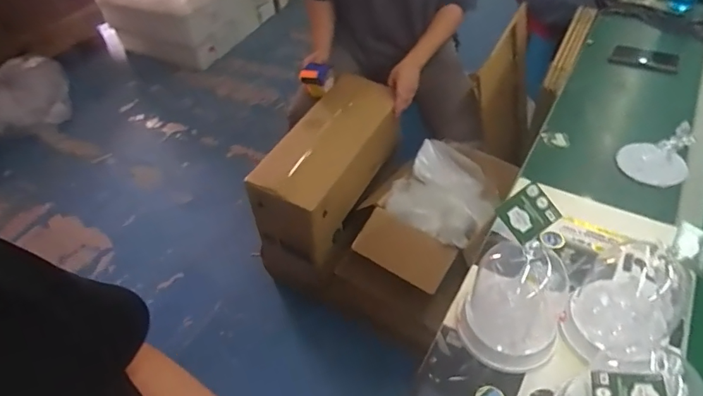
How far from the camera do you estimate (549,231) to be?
0.904 m

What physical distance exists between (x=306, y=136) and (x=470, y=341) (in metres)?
0.821

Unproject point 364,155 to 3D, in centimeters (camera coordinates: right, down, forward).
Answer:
(3.6, -11.6, 131.6)

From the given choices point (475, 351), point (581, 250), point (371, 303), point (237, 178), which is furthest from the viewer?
point (237, 178)

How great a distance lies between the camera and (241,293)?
1.706 m

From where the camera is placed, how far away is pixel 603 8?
144.8cm

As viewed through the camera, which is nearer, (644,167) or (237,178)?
(644,167)

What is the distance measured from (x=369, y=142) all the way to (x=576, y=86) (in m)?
0.549

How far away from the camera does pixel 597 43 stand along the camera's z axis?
4.382 ft

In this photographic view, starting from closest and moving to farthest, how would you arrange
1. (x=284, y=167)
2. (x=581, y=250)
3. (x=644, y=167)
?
(x=581, y=250)
(x=644, y=167)
(x=284, y=167)

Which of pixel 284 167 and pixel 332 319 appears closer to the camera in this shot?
pixel 284 167

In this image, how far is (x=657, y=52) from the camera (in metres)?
1.294

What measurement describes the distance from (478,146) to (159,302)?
1244mm

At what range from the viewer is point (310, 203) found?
1180mm

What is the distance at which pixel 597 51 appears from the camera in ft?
4.301

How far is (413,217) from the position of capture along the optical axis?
1315mm

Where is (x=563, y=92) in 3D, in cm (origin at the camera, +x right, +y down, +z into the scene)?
(54.2, -26.9, 122.2)

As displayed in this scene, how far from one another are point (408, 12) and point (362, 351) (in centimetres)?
109.8

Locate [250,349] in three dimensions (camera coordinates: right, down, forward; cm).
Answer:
(-34.3, 51.2, 161.6)

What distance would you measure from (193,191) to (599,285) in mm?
1792

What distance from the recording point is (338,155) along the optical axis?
4.215 feet

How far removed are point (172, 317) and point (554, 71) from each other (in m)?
1.459
